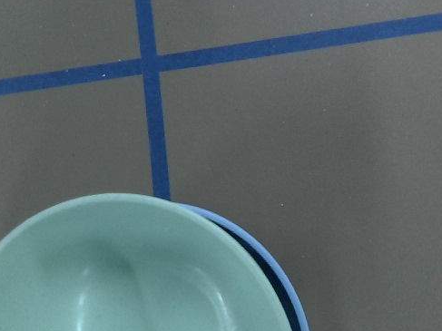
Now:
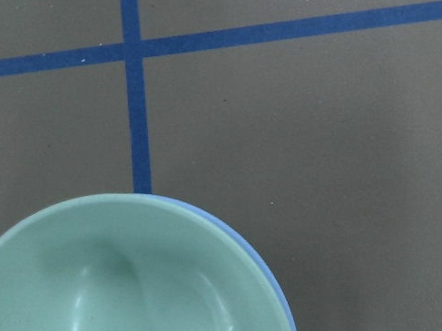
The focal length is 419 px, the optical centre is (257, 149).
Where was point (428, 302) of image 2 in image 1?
[428, 293]
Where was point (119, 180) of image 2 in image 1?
[140, 186]
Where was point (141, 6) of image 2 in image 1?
[156, 24]
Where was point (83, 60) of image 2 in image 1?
[103, 75]
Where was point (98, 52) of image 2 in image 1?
[117, 67]
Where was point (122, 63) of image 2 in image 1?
[141, 77]
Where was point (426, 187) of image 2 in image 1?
[424, 187]
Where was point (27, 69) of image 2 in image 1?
[52, 84]
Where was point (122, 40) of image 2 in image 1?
[139, 55]
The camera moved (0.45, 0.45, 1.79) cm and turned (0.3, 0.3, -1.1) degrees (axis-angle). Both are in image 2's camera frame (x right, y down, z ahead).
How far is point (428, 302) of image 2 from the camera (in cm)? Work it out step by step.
Match in image 1: (428, 293)
Lens distortion: small
Without the rotation = (428, 293) rotated by (-0.3, -0.3, 1.1) degrees = (423, 298)
Shift in x = 423 - 428 = -5 px, too small to triangulate
Depth by eye ~ 20.8 cm
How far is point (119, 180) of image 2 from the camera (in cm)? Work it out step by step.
Match in image 1: (140, 186)
Lens distortion: small
Without the rotation = (140, 186) rotated by (-0.3, -0.3, 1.1) degrees = (137, 186)
Shift in x = 137 - 119 = 18 px
Pixels from centre = 137 - 257 = -120 px
Depth = (focal length * move right - pixels from centre * move ahead) / shift = (419 * 0.45 - (-120) * 1.79) / 18 = (188.55 - (-214.8)) / 18 = 403.35 / 18 = 22.4 cm
